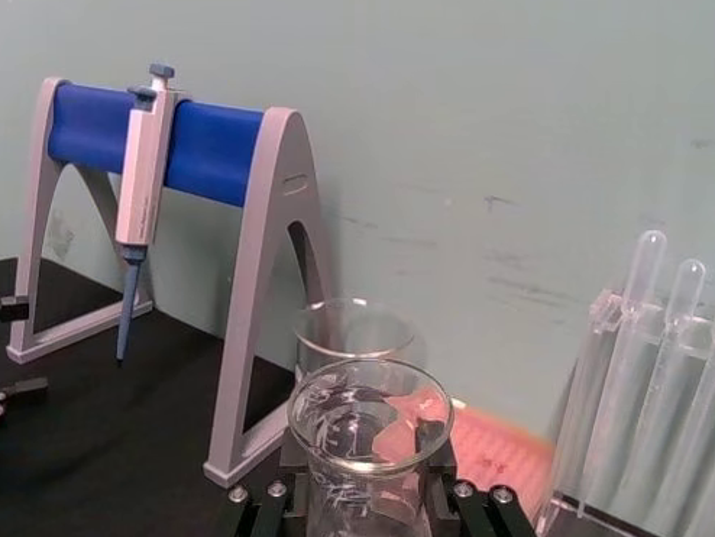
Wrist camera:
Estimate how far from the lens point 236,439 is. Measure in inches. about 16.6 inches
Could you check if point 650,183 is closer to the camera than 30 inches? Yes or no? yes
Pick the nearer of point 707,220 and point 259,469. point 707,220
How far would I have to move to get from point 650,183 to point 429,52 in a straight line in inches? about 6.8 inches
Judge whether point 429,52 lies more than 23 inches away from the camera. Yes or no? no
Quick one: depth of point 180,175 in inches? about 17.1 inches
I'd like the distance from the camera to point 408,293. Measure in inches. about 18.8 inches
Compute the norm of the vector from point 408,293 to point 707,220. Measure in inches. about 8.6 inches
